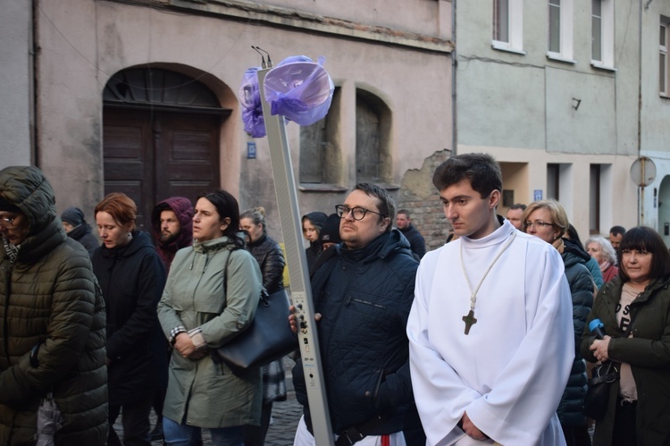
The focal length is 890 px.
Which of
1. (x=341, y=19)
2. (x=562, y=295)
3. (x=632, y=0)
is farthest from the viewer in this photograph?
(x=632, y=0)

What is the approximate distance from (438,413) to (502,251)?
710mm

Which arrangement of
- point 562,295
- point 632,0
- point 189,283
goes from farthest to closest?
point 632,0
point 189,283
point 562,295

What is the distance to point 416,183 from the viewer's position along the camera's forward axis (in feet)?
52.1

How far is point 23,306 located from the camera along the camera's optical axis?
4.12 meters

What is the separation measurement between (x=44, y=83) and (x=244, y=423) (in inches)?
275

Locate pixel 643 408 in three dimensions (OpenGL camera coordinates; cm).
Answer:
(165, -99, -473)

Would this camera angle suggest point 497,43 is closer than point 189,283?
No

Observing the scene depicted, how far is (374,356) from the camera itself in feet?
13.3

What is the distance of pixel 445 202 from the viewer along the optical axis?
3752 millimetres

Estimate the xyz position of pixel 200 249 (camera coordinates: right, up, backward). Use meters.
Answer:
(-0.80, -0.16, -5.23)

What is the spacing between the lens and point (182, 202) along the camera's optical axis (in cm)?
619

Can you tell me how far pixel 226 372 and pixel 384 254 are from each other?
1.39m

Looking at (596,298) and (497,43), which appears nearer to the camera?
(596,298)

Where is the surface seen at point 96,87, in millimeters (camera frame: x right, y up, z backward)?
(-3007, 1715, -11180)

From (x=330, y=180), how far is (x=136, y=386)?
372 inches

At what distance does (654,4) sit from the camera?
2264cm

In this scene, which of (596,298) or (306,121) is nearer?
(306,121)

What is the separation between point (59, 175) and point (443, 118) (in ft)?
25.6

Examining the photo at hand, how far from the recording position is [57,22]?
10836mm

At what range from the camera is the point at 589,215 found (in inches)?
814

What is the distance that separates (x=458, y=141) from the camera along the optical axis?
1673 cm

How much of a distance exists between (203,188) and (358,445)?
927cm
